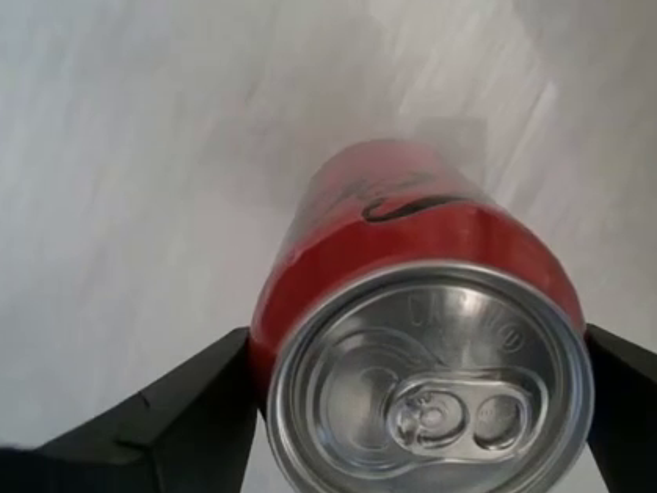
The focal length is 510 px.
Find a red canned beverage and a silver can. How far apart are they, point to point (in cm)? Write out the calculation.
Red canned beverage: at (421, 360), depth ≈ 8.2 cm
Silver can: at (430, 412), depth ≈ 8.3 cm
Difference in the image plane ≈ 0.9 cm
Depth difference = 8.3 - 8.2 = 0.1 cm
Distance = sqrt(difference in the image plane^2 + depth difference^2) = sqrt(0.9^2 + 0.1^2) = 0.9 cm
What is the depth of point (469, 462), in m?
0.086
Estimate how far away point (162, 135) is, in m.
0.187
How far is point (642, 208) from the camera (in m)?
0.203
